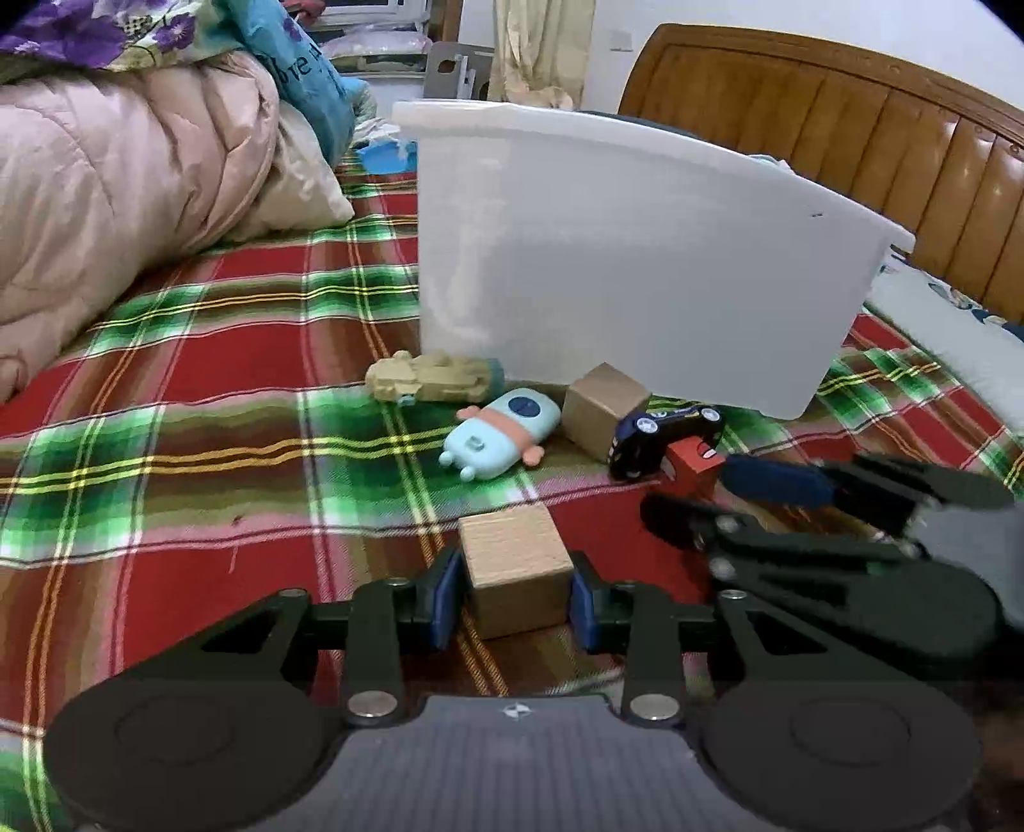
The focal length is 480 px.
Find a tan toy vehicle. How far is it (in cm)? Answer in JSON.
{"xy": [429, 378], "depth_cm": 21.5}
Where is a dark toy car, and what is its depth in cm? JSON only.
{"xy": [662, 432], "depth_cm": 19.4}
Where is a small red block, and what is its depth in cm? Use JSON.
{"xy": [694, 463], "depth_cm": 18.9}
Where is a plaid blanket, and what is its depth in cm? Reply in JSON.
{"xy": [191, 416], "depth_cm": 19.2}
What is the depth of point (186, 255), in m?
0.340
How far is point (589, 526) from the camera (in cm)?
18.1
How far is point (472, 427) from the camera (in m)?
0.200
